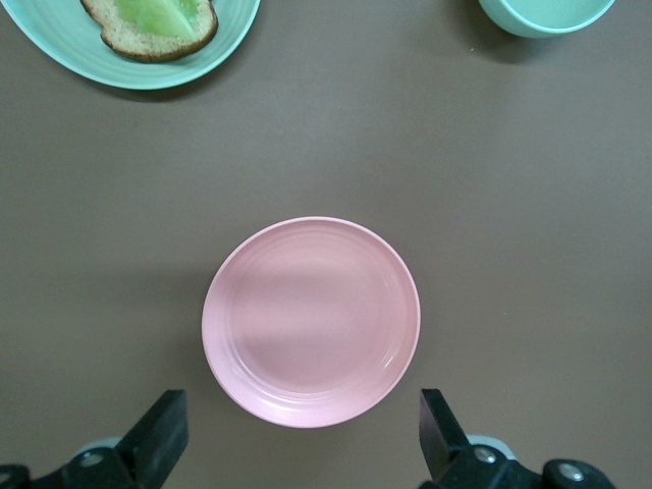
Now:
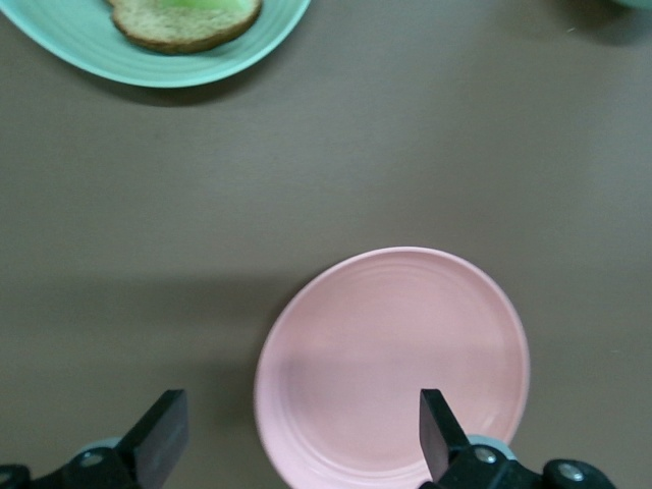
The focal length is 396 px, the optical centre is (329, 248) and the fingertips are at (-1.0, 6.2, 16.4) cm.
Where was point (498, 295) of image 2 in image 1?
[400, 262]
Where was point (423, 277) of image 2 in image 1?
[340, 243]
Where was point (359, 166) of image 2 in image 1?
[293, 153]
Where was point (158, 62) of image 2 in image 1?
[137, 69]
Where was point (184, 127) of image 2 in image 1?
[157, 120]
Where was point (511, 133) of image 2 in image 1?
[421, 131]
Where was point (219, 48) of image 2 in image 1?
[183, 59]
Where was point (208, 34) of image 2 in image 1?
[173, 48]
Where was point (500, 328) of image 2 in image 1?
[402, 288]
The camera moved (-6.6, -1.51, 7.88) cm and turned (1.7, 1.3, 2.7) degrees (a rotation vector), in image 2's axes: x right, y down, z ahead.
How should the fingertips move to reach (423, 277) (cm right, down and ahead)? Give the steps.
In image 1: (340, 243)
Lens distortion: small
Without the rotation = (340, 243) rotated by (-1.7, -1.3, -2.7) degrees = (331, 254)
Parallax in x = 331 - 423 = -92 px
Pixels from centre = 331 - 329 = 2 px
Depth = (focal length * move right - pixels from centre * move ahead) / parallax = (396 * (-6.6) - 2 * 7.88) / (-92) = (-2613.6 - 15.76) / (-92) = -2629.36 / (-92) = 28.6 cm
Right of the camera = (x - centre x) * depth / focal length = (423 - 329) * 28.6 / 396 = 6.8 cm
Down from the camera = (y - centre y) * depth / focal length = (277 - 248) * 28.6 / 396 = 2.1 cm
Offset = (right, down, depth) - fingertips = (6.8, 2.1, 28.6) - (-1.0, 6.2, 16.4) = (7.8, -4.1, 12.2) cm
Is that point where the fingertips would close? no
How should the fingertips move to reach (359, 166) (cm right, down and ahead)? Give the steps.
In image 1: (293, 153)
Lens distortion: small
Without the rotation = (293, 153) rotated by (-1.7, -1.3, -2.7) degrees = (280, 167)
Parallax in x = 280 - 359 = -79 px
Pixels from centre = 280 - 329 = -49 px
Depth = (focal length * move right - pixels from centre * move ahead) / parallax = (396 * (-6.6) - (-49) * 7.88) / (-79) = (-2613.6 - (-386.12)) / (-79) = -2227.48 / (-79) = 28.2 cm
Right of the camera = (x - centre x) * depth / focal length = (359 - 329) * 28.2 / 396 = 2.1 cm
Down from the camera = (y - centre y) * depth / focal length = (166 - 248) * 28.2 / 396 = -5.8 cm
Offset = (right, down, depth) - fingertips = (2.1, -5.8, 28.2) - (-1.0, 6.2, 16.4) = (3.1, -12.0, 11.8) cm
Is that point where the fingertips would close? no
